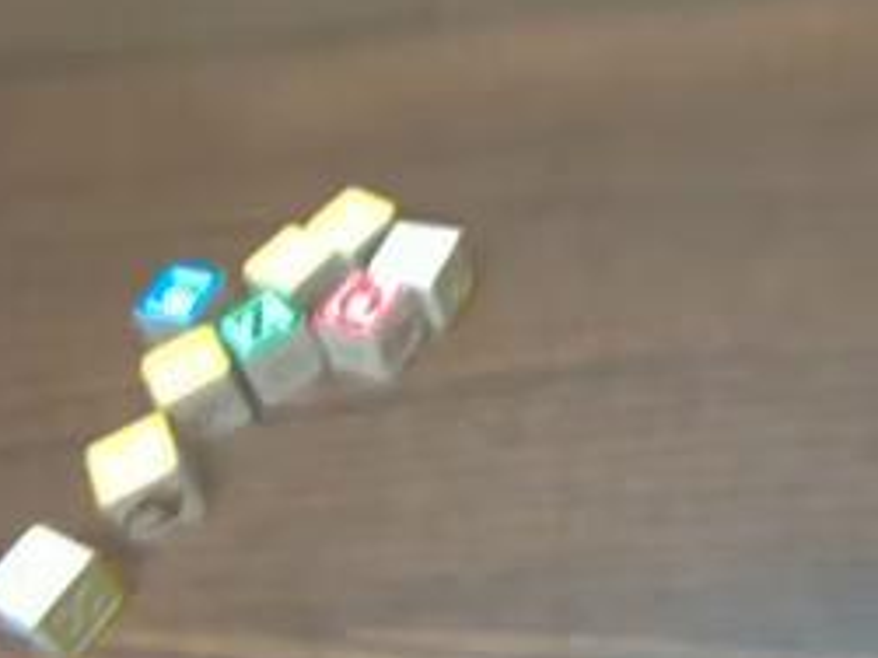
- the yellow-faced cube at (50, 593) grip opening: 4.2 centimetres
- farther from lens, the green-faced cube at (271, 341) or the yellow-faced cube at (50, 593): the green-faced cube
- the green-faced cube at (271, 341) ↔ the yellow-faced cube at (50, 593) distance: 11.9 centimetres
